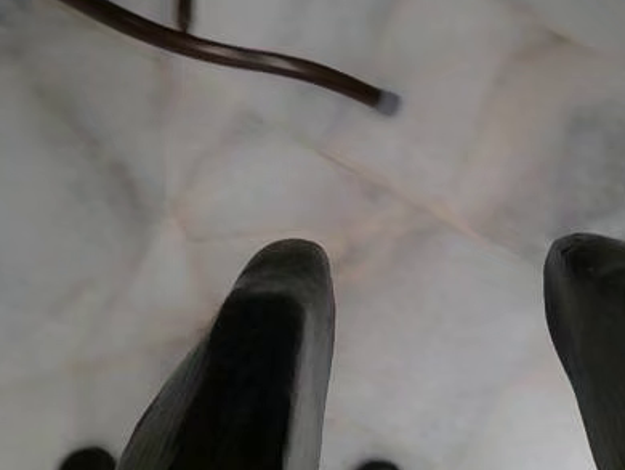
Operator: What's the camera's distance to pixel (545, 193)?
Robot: 0.675 m, roughly.
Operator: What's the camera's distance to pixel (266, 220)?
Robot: 0.715 m, roughly.
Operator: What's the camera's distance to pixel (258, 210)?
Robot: 0.719 m, roughly.
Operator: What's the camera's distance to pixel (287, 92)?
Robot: 0.755 m, roughly.
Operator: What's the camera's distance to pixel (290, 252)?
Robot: 0.090 m, roughly.
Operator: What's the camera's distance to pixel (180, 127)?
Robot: 0.771 m, roughly.
